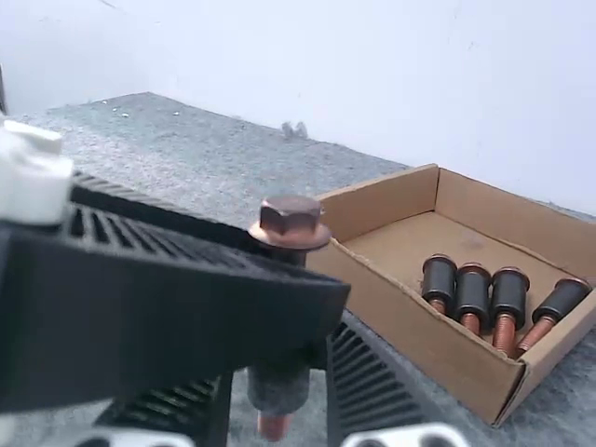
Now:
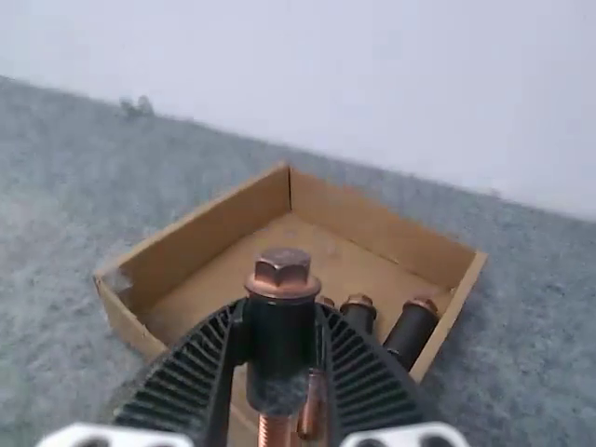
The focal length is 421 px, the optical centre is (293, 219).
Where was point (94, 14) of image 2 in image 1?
[279, 55]
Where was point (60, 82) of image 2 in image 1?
[234, 111]
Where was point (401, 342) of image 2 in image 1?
[559, 302]
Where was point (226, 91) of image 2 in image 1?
[377, 120]
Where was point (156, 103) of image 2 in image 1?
[311, 130]
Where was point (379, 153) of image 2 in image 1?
[518, 181]
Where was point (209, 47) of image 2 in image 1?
[370, 81]
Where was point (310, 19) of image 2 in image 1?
[467, 56]
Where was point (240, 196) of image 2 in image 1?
[398, 183]
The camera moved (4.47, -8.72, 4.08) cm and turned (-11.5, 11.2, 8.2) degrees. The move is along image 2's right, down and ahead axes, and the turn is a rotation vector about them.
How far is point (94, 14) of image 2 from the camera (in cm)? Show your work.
Match in image 1: (279, 55)
Lens distortion: small
Corrected for the turn = (279, 55) rotated by (11.5, -11.2, -8.2) degrees = (155, -49)
Shift in y = -49 - 14 = -63 px
Pixels from centre = -49 - 219 = -268 px
Depth = (focal length * move down - pixels from centre * move ahead) / shift = (421 * (-8.72) - (-268) * 4.08) / (-63) = (-3671.12 - (-1093.44)) / (-63) = -2577.68 / (-63) = 40.9 cm
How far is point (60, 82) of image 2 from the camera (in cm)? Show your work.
Match in image 1: (234, 111)
Lens distortion: small
Corrected for the turn = (234, 111) rotated by (11.5, -11.2, -8.2) degrees = (115, 23)
Shift in y = 23 - 82 = -59 px
Pixels from centre = 23 - 219 = -196 px
Depth = (focal length * move down - pixels from centre * move ahead) / shift = (421 * (-8.72) - (-196) * 4.08) / (-59) = (-3671.12 - (-799.68)) / (-59) = -2871.44 / (-59) = 48.7 cm
